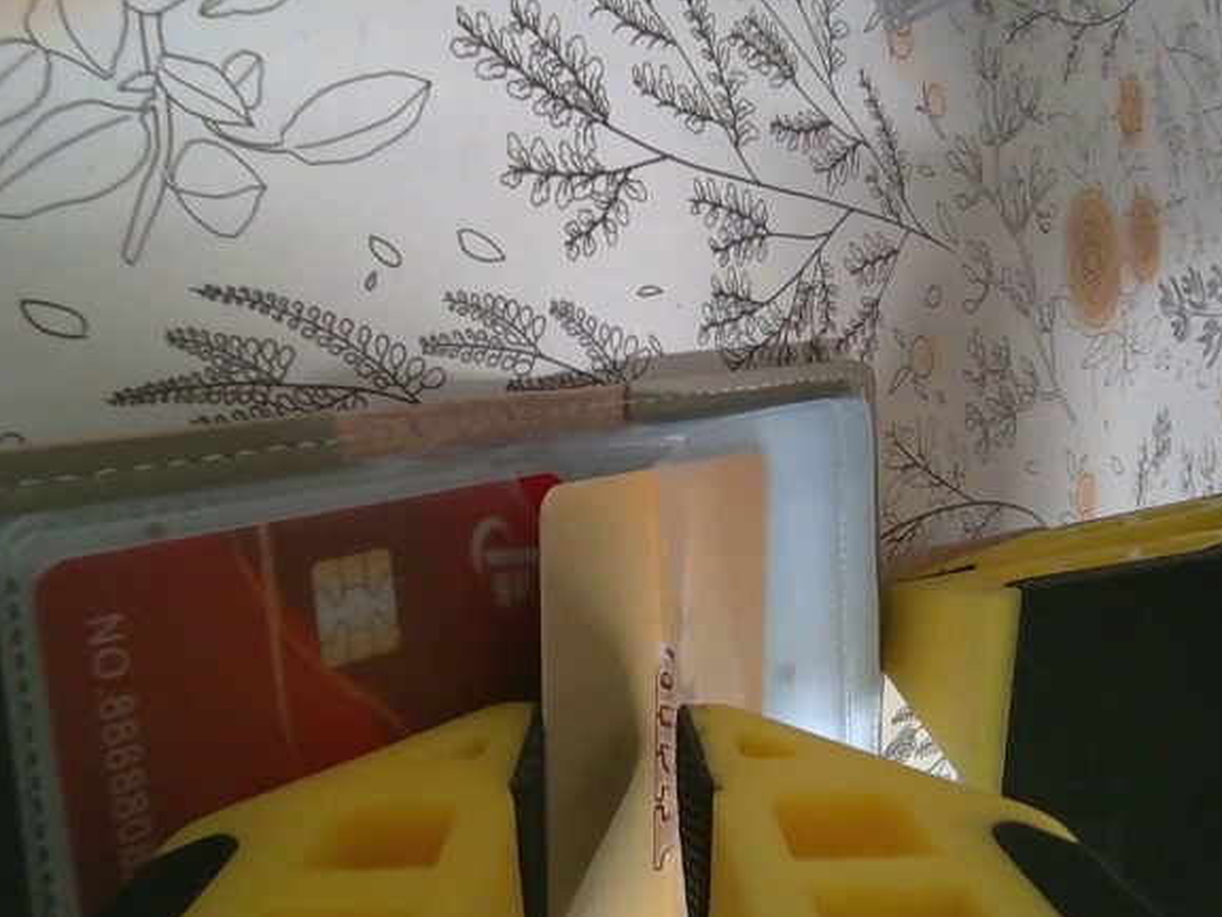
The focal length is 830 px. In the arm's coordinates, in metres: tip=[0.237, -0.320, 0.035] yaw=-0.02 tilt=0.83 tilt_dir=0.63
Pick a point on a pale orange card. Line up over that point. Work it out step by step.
Pale orange card: pixel (656, 565)
Spot straight below the gripper: (602, 736)
Offset right in the picture ≈ 0.012 m
Offset up in the picture ≈ 0.018 m
Picture right, in the arm's axes = (cos(yaw), sin(yaw)) = (cos(-0.02), sin(-0.02)) = (1.000, -0.020)
Picture up, in the arm's axes = (-sin(yaw), cos(yaw)) = (0.020, 1.000)
Move = offset right * picture right + offset up * picture up = 0.012 * (1.000, -0.020) + 0.018 * (0.020, 1.000) = (0.012, 0.018) m
Goal = tip + move = (0.237, -0.320) + (0.012, 0.018) = (0.249, -0.302) m
Length of the move = sqrt(0.012^2 + 0.018^2) = 0.022 m
Lined up before the move (within 0.02 m)? 0.022 >= 0.02, so no
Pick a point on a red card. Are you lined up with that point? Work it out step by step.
Red card: pixel (274, 639)
Spot straight below the gripper: (602, 736)
Offset right in the picture ≈ -0.034 m
Offset up in the picture ≈ 0.015 m
Picture right, in the arm's axes = (cos(yaw), sin(yaw)) = (cos(-0.02), sin(-0.02)) = (1.000, -0.020)
Picture up, in the arm's axes = (-sin(yaw), cos(yaw)) = (0.020, 1.000)
Move = offset right * picture right + offset up * picture up = -0.034 * (1.000, -0.020) + 0.015 * (0.020, 1.000) = (-0.034, 0.016) m
Goal = tip + move = (0.237, -0.320) + (-0.034, 0.016) = (0.203, -0.304) m
Length of the move = sqrt((-0.034)^2 + 0.016^2) = 0.038 m
Lined up (within 0.02 m)? 0.038 >= 0.02, so no
